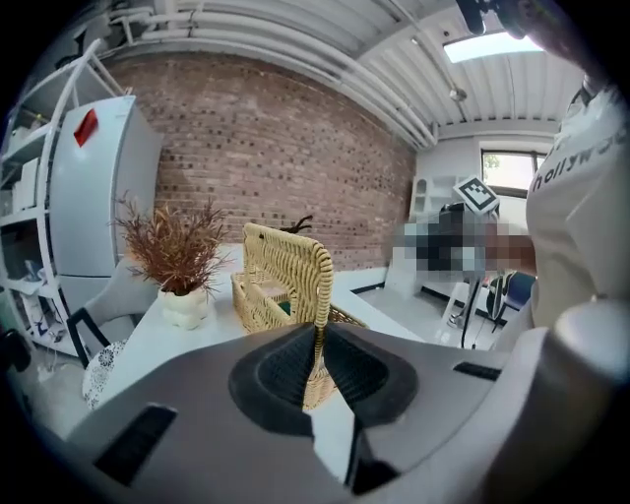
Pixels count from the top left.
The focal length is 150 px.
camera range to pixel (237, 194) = 1.1 m
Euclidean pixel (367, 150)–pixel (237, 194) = 1.6 m
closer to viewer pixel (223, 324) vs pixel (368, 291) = pixel (223, 324)
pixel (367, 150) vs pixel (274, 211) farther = pixel (367, 150)
